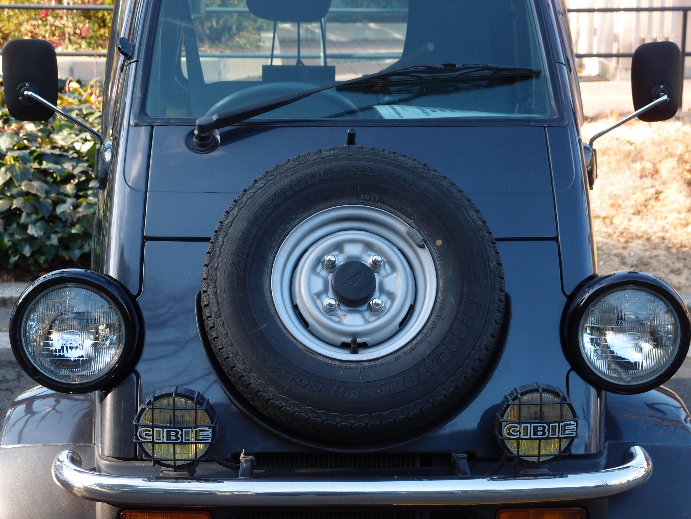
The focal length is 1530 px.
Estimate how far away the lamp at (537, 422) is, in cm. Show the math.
Endpoints: (496, 422), (577, 422)
Actual size ≈ 13.4 cm
Size in the image = 577 − 496 = 81 px
Distance from the camera = focal length × actual size / size in the image = 1530 × 13.4 / 81 = 253.1 cm
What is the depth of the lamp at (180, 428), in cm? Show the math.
Endpoints: (175, 386), (175, 470)
Actual size ≈ 13.8 cm
Size in the image = 470 − 386 = 84 px
Distance from the camera = focal length × actual size / size in the image = 1530 × 13.8 / 84 = 251.4 cm
